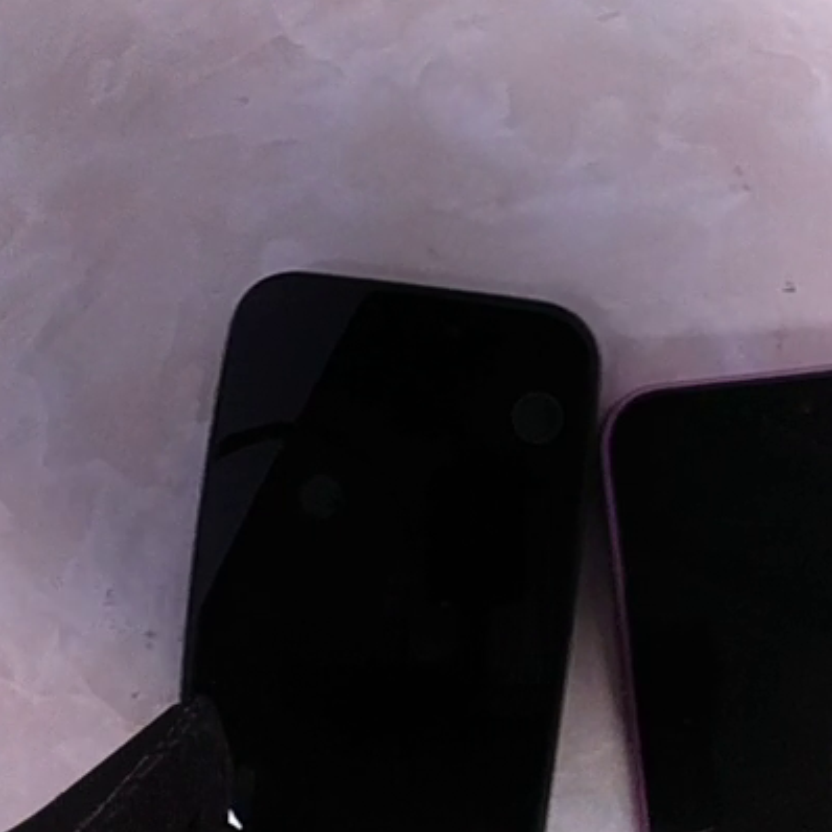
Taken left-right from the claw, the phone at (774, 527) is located 0.05 metres right.
